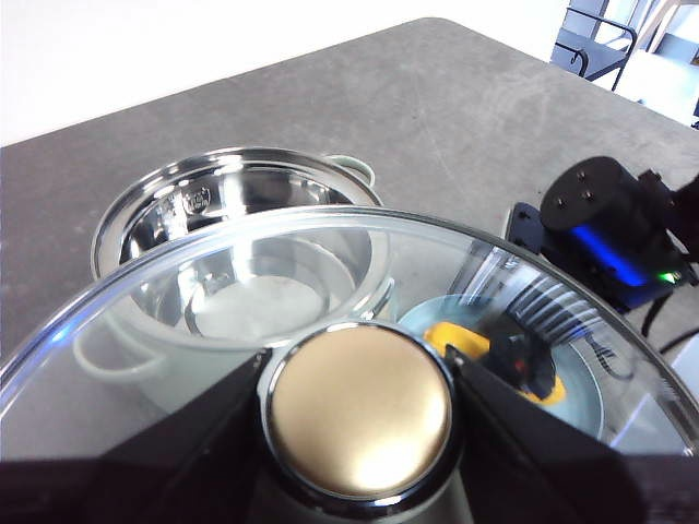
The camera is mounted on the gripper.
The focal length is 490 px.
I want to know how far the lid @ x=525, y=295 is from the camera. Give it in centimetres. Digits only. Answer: 19.5
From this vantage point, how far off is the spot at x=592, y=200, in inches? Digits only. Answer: 11.4
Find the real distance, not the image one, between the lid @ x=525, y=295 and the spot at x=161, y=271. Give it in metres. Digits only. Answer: 0.138
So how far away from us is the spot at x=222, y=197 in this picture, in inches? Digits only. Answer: 19.4
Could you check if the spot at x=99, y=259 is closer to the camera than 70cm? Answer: yes
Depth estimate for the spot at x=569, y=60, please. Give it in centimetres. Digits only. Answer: 181.5
